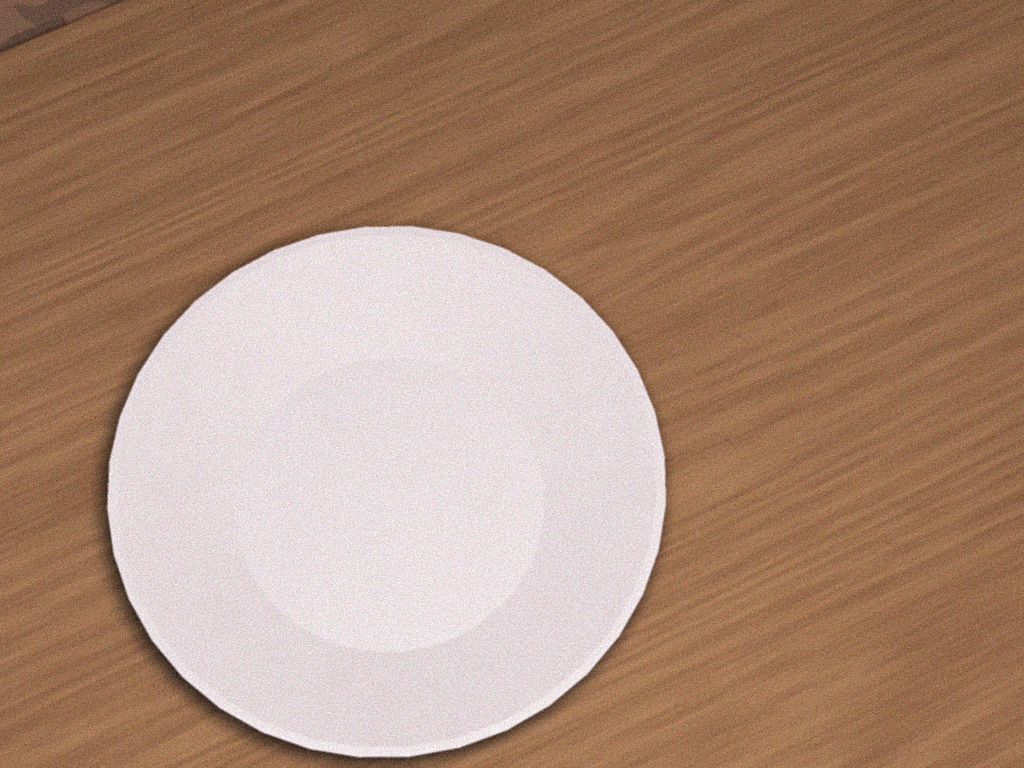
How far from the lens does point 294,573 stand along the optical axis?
0.90 m

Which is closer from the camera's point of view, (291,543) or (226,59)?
(291,543)

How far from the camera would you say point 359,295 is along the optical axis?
921 millimetres

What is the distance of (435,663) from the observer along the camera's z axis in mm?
885

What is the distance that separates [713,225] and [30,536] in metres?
0.25

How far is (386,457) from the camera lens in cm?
91.2

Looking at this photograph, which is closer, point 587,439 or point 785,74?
point 587,439

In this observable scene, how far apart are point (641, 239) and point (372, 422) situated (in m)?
0.11

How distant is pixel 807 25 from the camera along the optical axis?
0.97 metres

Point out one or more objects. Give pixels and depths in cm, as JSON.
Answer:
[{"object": "plate", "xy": [386, 491], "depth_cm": 90.8}]

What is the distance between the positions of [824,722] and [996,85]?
0.762ft

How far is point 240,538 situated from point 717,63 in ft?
0.76

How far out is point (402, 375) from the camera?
3.025ft

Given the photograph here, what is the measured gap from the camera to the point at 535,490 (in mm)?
908

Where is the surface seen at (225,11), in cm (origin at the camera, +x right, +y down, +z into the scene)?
(-9.9, -12.9, 97.3)

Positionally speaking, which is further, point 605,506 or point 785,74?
point 785,74

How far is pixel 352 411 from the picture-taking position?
3.011 feet

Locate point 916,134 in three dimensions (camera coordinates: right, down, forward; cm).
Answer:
(13.8, -8.5, 95.5)
